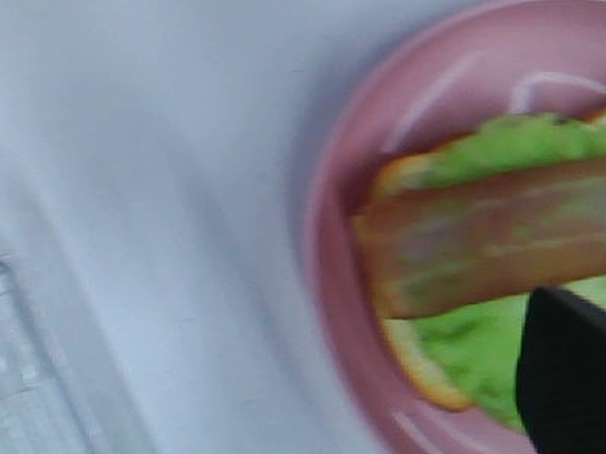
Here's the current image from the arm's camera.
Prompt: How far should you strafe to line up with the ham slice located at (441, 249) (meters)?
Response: Best guess: 0.083 m to the right.

